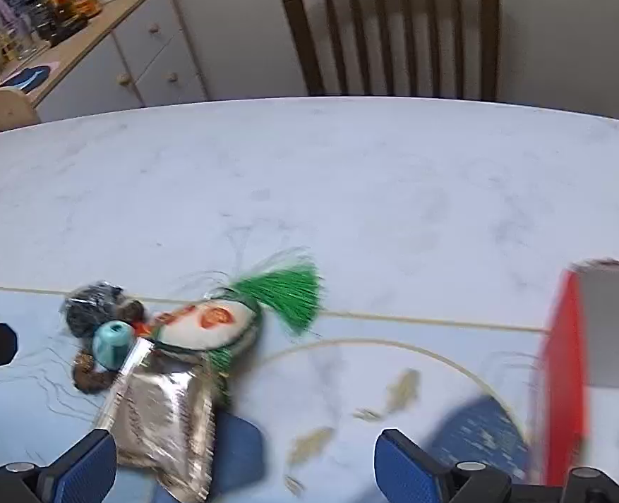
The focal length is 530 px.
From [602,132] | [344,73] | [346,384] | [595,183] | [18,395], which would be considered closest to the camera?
[346,384]

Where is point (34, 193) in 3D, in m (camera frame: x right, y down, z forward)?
(-0.333, -0.078, 0.583)

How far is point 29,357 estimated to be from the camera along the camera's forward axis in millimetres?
402

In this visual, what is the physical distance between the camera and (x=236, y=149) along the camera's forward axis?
0.554 m

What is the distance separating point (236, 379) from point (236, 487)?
80 millimetres

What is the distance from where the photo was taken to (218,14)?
1193mm

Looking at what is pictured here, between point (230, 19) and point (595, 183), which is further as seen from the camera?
point (230, 19)

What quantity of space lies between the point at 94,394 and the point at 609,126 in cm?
56.3

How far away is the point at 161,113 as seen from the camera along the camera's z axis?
0.646 meters

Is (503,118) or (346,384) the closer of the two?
(346,384)

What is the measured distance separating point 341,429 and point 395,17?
98.2cm

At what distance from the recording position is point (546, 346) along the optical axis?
11.10 inches

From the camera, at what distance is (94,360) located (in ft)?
1.253

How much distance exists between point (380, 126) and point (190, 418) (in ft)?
1.187

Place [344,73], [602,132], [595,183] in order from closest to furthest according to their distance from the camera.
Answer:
[595,183] < [602,132] < [344,73]

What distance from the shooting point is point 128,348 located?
350 millimetres

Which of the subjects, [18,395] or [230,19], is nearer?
[18,395]

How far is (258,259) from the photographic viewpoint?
1.431 feet

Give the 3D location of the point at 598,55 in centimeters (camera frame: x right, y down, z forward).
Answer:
(69.7, -48.2, 106.9)

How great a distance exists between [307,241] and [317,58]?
78.5cm

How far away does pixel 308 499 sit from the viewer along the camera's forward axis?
0.952ft

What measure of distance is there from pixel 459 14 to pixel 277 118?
644 millimetres

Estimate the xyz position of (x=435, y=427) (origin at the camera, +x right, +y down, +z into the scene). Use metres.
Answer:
(0.081, 0.108, 0.312)
